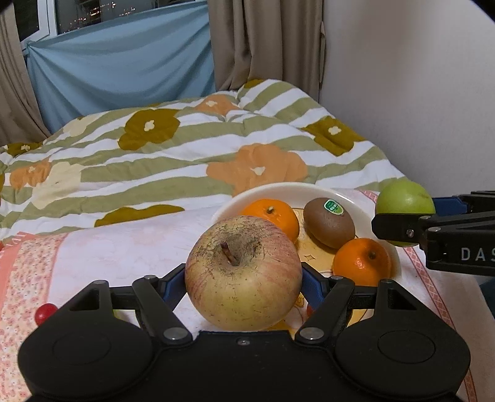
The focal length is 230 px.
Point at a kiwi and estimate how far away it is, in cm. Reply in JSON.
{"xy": [329, 222], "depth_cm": 22.3}
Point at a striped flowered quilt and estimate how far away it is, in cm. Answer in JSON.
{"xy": [186, 148], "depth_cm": 70.2}
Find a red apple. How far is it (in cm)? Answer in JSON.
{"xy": [243, 272], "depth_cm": 11.1}
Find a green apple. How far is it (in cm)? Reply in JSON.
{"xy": [404, 198], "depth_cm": 13.4}
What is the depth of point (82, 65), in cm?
88.2
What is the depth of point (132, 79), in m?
1.077
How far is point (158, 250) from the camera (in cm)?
24.8
